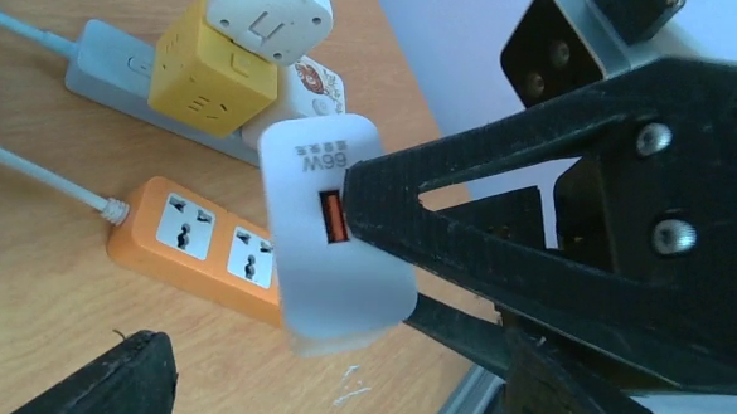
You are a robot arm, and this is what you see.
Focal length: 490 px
If only the left half of the picture were kept, would the grey power strip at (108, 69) be cropped out?
Answer: No
If the grey power strip slid steadily leftward across the picture while the white charger plug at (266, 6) stayed put, would their side-to-side gap shrink at first?
Answer: No
Would pushing the white charger plug toward the gripper mean moving it leftward in the camera's view?
Answer: No
After a horizontal flip (left swapped with right), which half of the image would the yellow cube adapter be in, right or left?
Answer: Right
